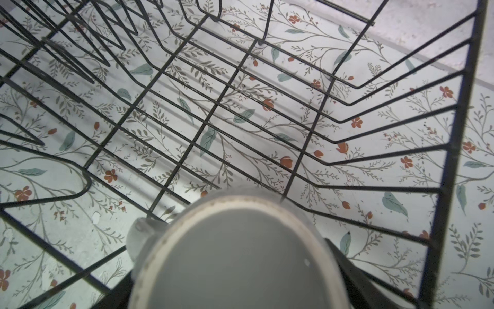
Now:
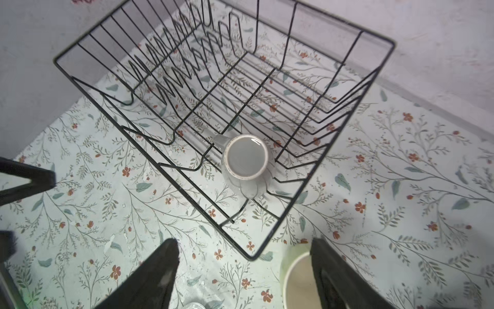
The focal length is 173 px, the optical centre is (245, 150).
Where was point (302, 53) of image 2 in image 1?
[291, 16]
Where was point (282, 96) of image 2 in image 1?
[277, 84]
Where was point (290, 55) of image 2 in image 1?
[275, 21]
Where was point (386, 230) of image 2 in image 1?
[469, 266]
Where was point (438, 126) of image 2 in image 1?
[482, 99]
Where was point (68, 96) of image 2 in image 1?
out of view
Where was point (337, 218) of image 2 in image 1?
[402, 266]
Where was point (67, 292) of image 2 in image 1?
out of view
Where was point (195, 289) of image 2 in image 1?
out of view
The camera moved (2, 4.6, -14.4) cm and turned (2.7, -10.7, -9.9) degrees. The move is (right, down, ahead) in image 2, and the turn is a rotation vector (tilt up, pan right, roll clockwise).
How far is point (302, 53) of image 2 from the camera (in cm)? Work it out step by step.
In image 1: (291, 16)
Lens distortion: small, but non-square pixels can throw off triangulation
Depth by eye ≈ 40.0 cm
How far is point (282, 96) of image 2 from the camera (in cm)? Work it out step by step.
In image 1: (277, 84)
Lens distortion: small, but non-square pixels can throw off triangulation
Depth by eye ≈ 37.0 cm
